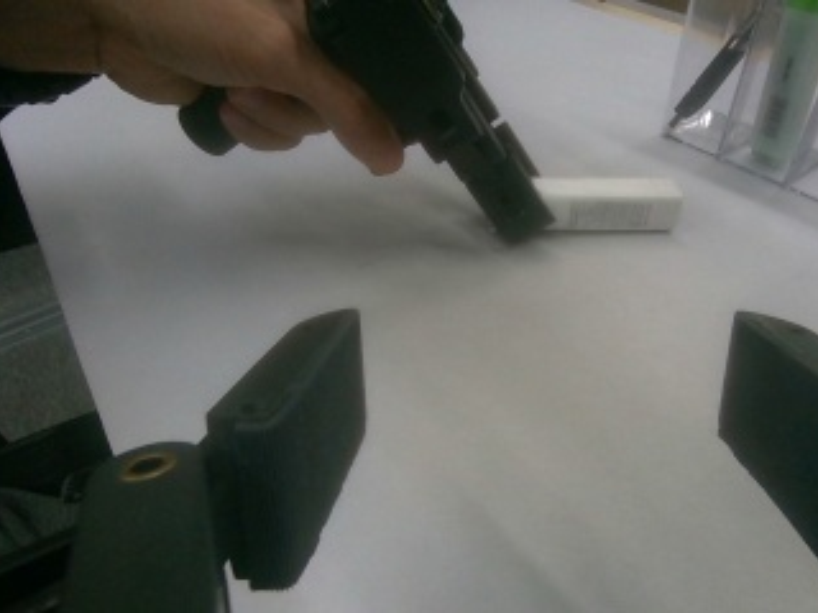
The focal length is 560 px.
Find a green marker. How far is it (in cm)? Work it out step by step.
Position in the image: (796, 70)
Edges: (770, 72), (816, 88)
Size in pixels = sqrt((816 - 770)^2 + (88 - 72)^2) = 49 px
Physical size ≈ 2.3 cm
Distance = focal length * physical size / size in pixels = 560 * 2.3 / 49 = 26.3 cm
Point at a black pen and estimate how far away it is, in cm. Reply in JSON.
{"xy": [729, 57], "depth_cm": 29.0}
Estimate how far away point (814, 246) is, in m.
0.262
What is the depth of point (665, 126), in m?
0.340
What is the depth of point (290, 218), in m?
0.272
